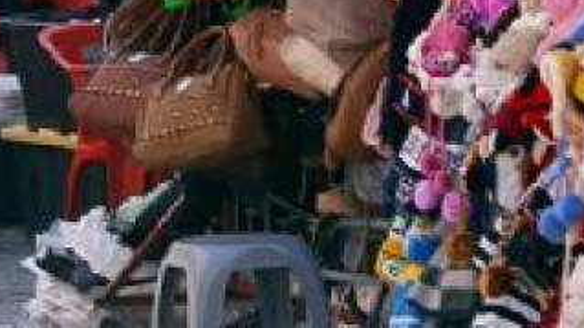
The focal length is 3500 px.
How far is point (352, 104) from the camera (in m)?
8.562
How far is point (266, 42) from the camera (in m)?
8.984
